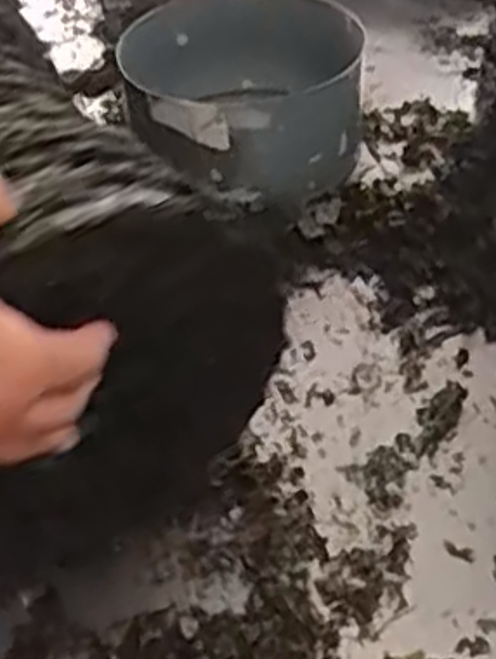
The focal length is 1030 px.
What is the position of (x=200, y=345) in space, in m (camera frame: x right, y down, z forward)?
(-0.023, 0.008, 0.487)

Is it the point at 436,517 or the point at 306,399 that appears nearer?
the point at 436,517

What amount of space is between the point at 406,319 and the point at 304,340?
0.07 m

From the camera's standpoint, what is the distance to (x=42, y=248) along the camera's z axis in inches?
15.33

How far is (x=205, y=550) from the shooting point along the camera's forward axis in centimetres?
54.8

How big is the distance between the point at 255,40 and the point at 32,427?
57.7 cm

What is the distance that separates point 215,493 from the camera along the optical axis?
0.57 metres

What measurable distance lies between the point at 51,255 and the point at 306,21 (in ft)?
1.87

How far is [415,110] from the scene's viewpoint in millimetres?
860

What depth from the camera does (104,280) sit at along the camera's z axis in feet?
1.39

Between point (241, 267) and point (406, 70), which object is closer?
point (241, 267)

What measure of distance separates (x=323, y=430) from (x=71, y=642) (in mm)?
192

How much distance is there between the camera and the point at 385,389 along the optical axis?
63.4 cm

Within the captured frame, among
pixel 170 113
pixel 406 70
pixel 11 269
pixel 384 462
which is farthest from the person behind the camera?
pixel 406 70

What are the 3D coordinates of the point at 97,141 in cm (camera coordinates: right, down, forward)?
(-7.1, -8.8, 48.3)

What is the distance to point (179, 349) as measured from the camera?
1.585 feet

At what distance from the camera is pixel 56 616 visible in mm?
524

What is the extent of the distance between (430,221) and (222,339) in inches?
11.60

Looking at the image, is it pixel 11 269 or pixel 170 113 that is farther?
pixel 170 113

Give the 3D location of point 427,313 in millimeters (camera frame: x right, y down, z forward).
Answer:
(116, -11, 677)

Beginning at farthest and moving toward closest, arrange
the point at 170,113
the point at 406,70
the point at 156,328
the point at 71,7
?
the point at 71,7, the point at 406,70, the point at 170,113, the point at 156,328

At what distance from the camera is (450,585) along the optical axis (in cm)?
52.9

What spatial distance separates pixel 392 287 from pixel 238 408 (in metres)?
0.21
